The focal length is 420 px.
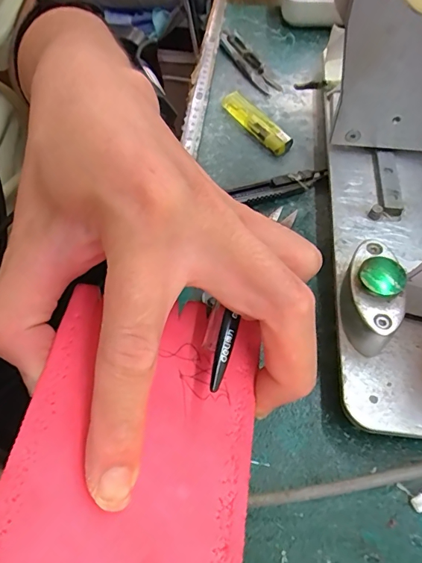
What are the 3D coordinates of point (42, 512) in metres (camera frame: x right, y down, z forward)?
(-0.053, 0.072, 0.133)

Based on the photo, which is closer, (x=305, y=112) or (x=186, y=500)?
(x=186, y=500)

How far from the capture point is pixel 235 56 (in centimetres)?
41.4

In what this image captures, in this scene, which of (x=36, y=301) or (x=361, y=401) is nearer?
(x=36, y=301)

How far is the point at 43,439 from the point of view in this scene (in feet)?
0.478

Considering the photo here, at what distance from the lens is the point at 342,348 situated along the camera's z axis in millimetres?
226

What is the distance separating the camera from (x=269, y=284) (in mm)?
139

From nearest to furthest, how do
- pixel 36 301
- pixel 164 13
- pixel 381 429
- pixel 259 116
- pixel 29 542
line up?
pixel 29 542, pixel 36 301, pixel 381 429, pixel 259 116, pixel 164 13

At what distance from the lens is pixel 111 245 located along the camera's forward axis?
5.32 inches

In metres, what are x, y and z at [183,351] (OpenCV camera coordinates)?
(-0.011, 0.027, 0.166)

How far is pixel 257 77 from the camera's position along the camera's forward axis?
1.300 feet

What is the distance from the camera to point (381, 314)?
20.8 cm

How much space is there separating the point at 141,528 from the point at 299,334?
79mm

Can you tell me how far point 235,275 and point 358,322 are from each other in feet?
0.328

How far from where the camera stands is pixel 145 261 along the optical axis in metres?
0.132

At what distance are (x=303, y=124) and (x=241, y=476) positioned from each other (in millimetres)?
308

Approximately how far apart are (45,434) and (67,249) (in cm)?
6.5

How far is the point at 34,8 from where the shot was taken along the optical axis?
0.291 m

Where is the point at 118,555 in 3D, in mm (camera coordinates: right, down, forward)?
(-28, 82, 128)

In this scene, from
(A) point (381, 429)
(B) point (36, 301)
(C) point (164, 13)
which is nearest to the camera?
(B) point (36, 301)

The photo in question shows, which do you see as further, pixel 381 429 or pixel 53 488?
pixel 381 429

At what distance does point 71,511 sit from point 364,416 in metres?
0.140

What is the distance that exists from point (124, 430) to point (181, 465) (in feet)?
0.086
